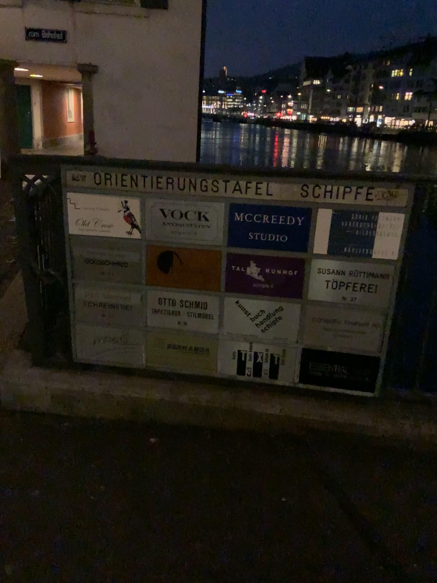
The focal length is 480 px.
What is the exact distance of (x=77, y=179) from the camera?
2027 mm

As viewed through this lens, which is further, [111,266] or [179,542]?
[111,266]

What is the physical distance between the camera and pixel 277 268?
6.56 feet

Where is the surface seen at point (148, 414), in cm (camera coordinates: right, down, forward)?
(-32, 60, 222)

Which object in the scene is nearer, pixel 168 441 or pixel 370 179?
pixel 370 179

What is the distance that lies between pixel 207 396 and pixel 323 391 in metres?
0.52

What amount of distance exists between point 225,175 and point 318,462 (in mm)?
1215

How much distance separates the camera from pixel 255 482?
6.02ft

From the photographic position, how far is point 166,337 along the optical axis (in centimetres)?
219

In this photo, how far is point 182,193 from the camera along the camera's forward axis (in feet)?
6.48

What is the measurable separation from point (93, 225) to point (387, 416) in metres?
1.52

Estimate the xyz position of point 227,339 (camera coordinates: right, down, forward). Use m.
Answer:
(0.04, 0.24, 2.14)

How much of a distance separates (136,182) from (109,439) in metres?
1.11

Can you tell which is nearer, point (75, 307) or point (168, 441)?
point (168, 441)

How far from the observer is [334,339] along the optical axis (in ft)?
6.78

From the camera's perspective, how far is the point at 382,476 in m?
1.88

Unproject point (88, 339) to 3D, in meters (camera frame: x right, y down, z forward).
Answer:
(-0.61, 0.26, 2.27)

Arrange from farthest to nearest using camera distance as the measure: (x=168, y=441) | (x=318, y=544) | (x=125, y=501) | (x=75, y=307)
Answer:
1. (x=75, y=307)
2. (x=168, y=441)
3. (x=125, y=501)
4. (x=318, y=544)

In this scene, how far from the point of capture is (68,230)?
2062 mm

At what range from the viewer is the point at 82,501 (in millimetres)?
1764

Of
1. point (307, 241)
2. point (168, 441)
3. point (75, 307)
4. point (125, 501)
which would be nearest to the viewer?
point (125, 501)

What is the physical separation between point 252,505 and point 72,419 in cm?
97

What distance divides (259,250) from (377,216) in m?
0.48
